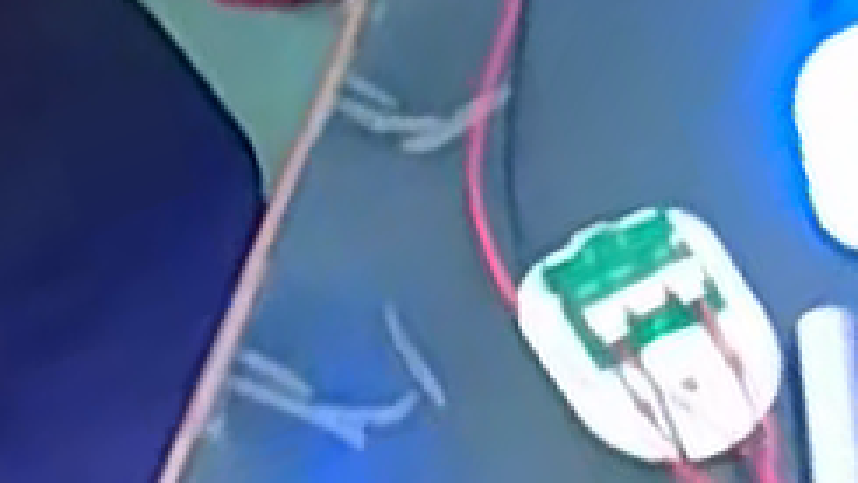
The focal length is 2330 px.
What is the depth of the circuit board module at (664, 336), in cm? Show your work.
Edges: (583, 229), (729, 457)
True size ≈ 6.1 cm
Apparent size = √((729 - 583)² + (457 - 229)²) = 271 px
Distance from the camera = focal length × true size / apparent size = 2330 × 6.1 / 271 = 52.4 cm
